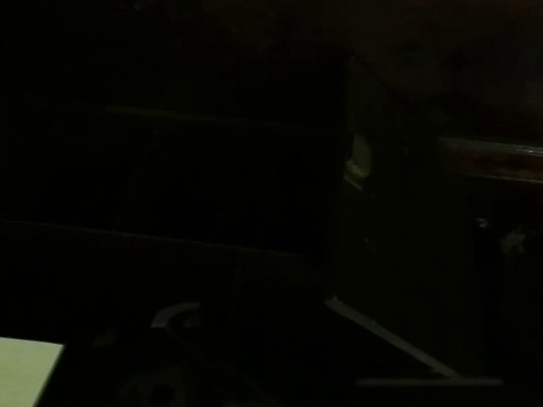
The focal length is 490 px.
Q1. The spot at pixel [141, 11] further away than the spot at pixel [394, 220]? Yes or no?
A1. yes

Q2. The spot at pixel [459, 164] further away than the spot at pixel [284, 25]? Yes or no?
A2. yes

Q3. The spot at pixel [435, 331] further away than the spot at pixel [222, 97]? Yes or no?
A3. no

Q4. Now find how far the spot at pixel [394, 220] is from the spot at pixel [284, 25]. I need it in centimetres. Tell me briefly.
A4. About 17.4 centimetres apart.

